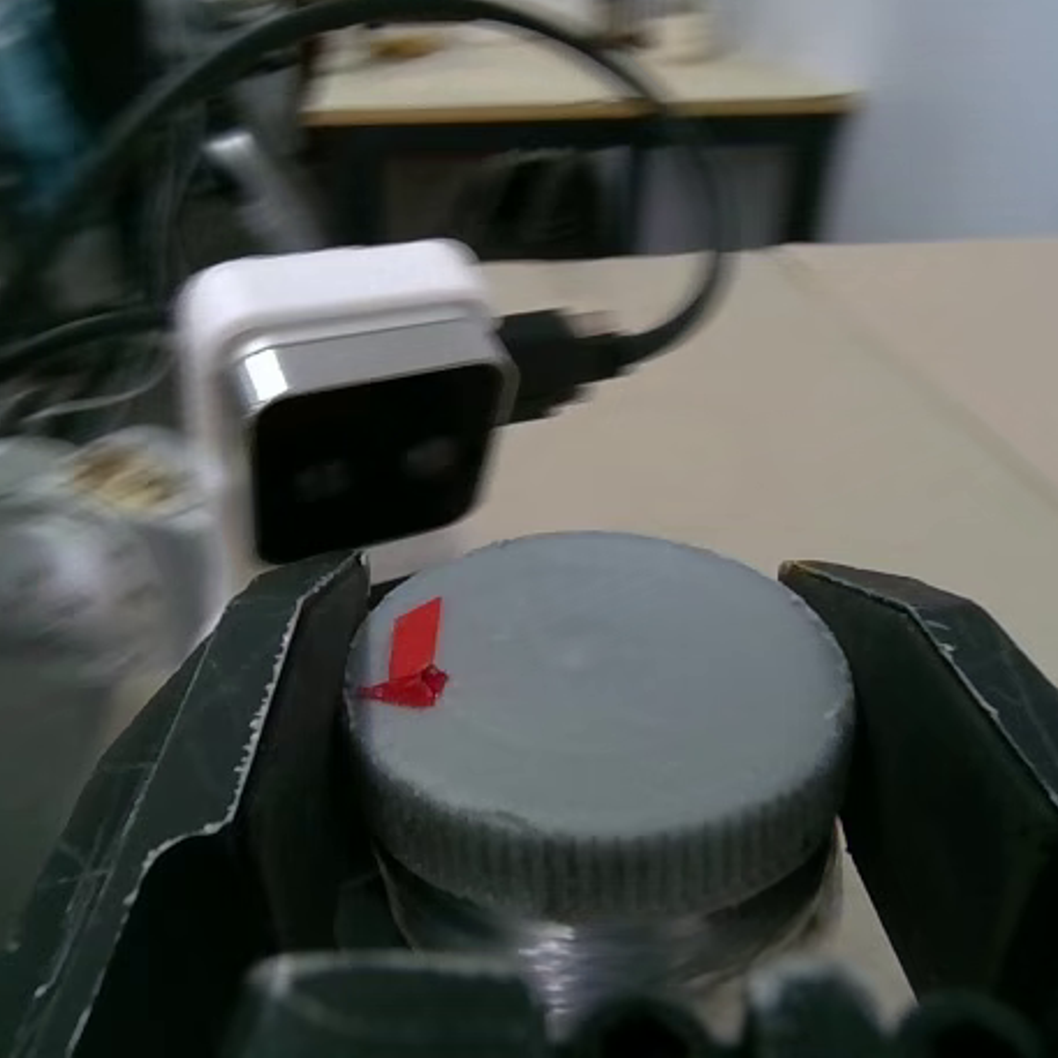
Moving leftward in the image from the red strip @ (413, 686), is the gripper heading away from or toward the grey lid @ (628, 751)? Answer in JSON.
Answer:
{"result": "away from"}
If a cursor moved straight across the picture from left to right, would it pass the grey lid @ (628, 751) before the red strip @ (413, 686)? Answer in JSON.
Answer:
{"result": "no"}
